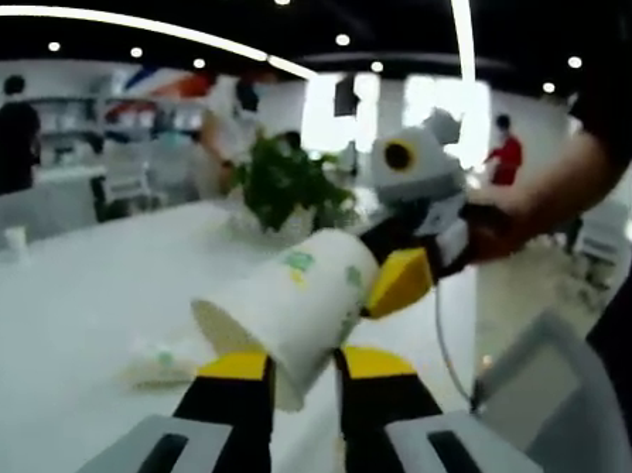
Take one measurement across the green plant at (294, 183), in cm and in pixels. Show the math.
Actual size ≈ 32.0 cm
Edge pixels: (232, 183), (335, 183)
Size in the image = 335 − 232 = 103 px
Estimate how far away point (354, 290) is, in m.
0.141
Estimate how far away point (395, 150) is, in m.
0.233
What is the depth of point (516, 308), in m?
1.923
